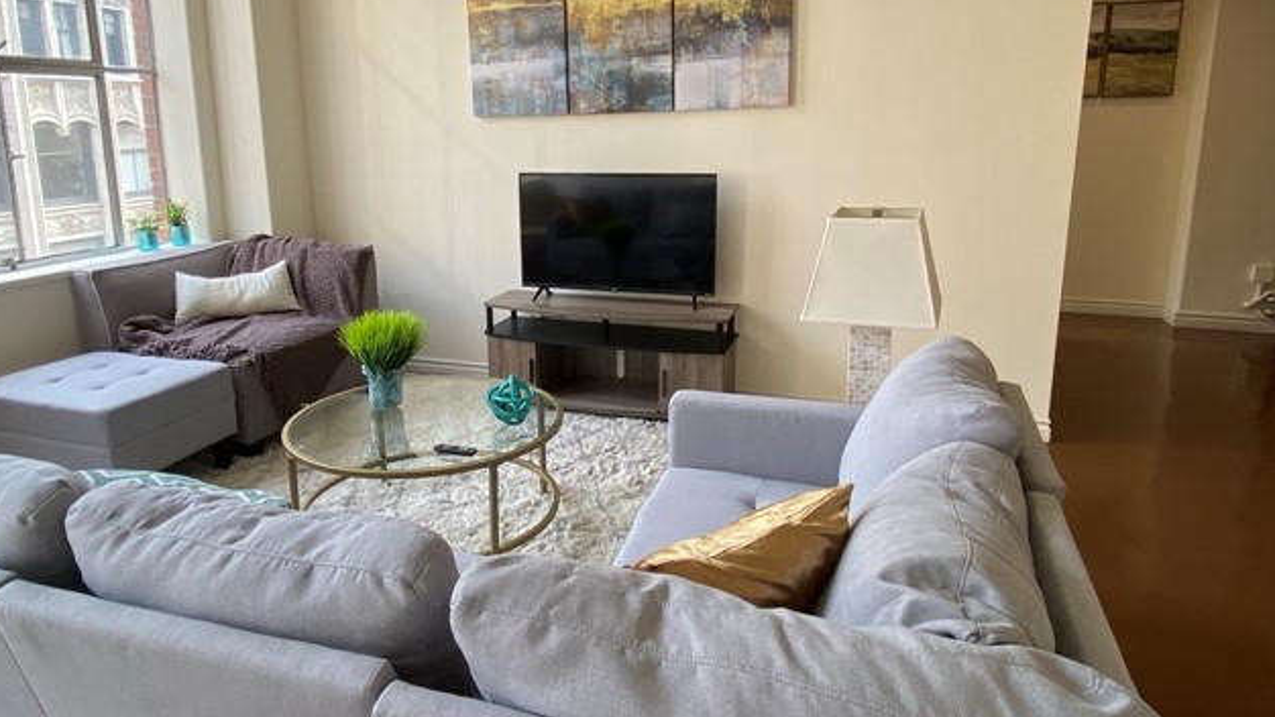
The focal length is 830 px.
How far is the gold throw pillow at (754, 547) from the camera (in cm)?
131.4
